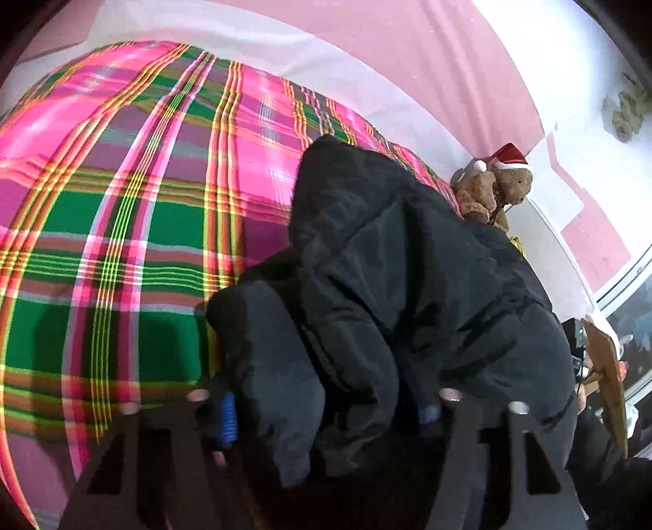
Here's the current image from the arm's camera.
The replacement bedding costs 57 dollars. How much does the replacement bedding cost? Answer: It costs 57 dollars.
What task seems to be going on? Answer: Handling a jacket on a bed
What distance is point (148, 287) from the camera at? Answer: 10.3 centimetres.
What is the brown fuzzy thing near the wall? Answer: A stuffed toy
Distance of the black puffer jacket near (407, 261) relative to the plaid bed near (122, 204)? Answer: 16.8 centimetres.
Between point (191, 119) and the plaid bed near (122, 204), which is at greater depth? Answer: Point (191, 119).
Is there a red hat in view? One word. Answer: Yes
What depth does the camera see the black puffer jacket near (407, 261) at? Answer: 11.1 centimetres.
